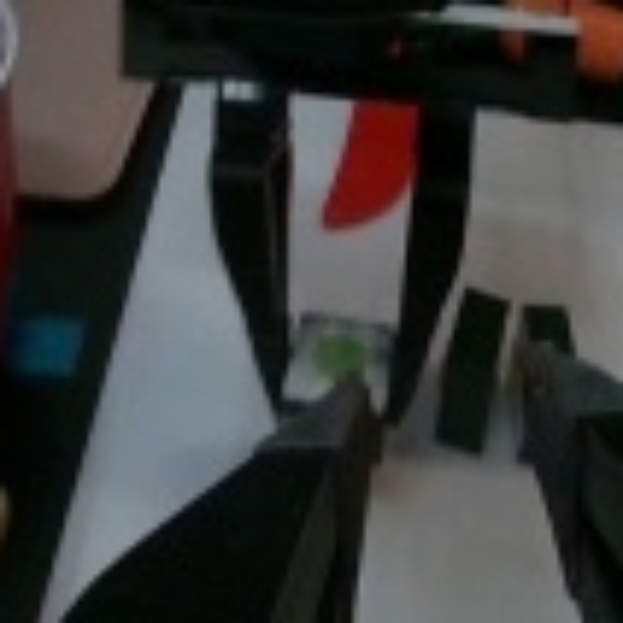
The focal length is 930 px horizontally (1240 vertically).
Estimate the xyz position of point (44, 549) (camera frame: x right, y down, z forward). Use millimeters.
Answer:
(-97, 65, 356)

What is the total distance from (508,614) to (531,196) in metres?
0.194

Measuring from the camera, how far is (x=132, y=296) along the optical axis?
428 mm

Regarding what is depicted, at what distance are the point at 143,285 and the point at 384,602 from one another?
163 millimetres

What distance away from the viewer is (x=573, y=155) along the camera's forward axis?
499mm

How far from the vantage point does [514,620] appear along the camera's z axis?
0.338 metres

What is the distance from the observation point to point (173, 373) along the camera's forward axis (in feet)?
1.324

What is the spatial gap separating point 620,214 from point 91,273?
26.5 centimetres

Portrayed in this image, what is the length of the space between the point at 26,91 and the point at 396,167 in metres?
0.201

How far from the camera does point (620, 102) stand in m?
0.532

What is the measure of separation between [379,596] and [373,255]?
0.143m

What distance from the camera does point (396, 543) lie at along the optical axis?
35.6 cm

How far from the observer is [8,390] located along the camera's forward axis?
0.396m

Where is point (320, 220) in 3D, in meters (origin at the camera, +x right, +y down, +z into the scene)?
(0.005, -0.034, 0.460)

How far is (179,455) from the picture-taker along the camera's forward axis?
14.93 inches

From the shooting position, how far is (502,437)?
385mm

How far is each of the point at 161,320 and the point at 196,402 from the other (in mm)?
41

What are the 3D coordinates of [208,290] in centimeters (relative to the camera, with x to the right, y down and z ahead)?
(-4.6, -0.7, 43.0)
